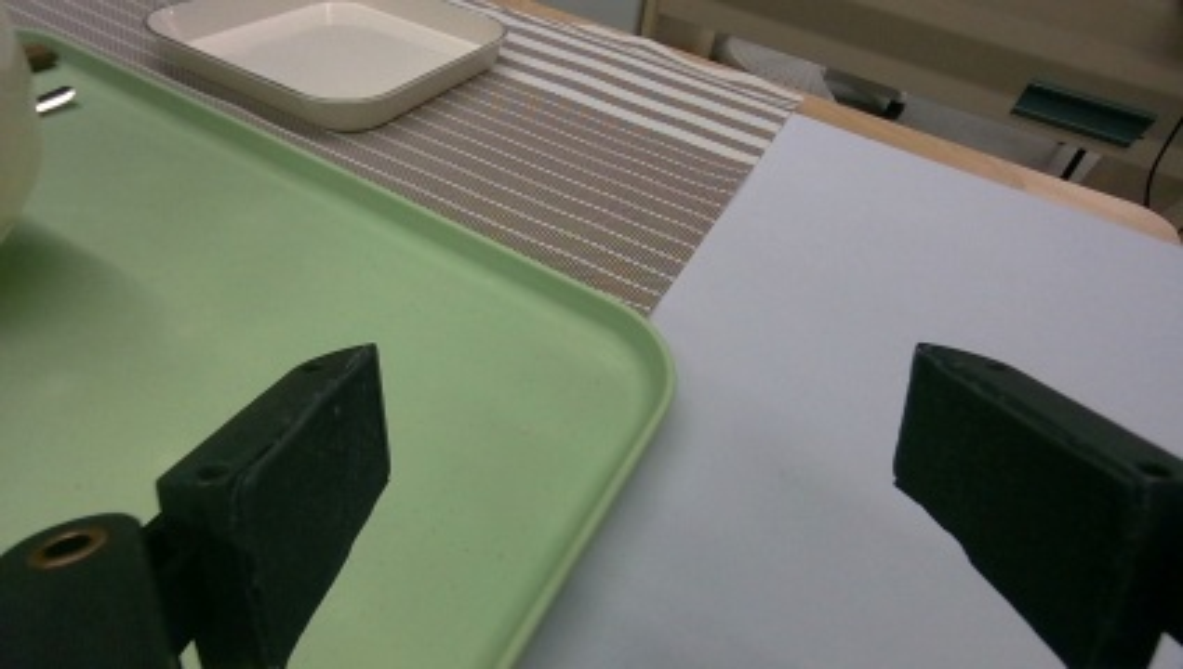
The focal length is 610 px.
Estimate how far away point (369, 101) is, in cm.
28.5
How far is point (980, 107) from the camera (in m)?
1.194
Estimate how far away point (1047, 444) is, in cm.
6.9
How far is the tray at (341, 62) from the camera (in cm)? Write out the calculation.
True size ≈ 15.8 cm
Opposite edges: (182, 65), (489, 65)
Size in pixels = 489 - 182 = 307 px
Depth = focal length · true size / size in pixels = 610 · 15.8 / 307 = 31.4 cm
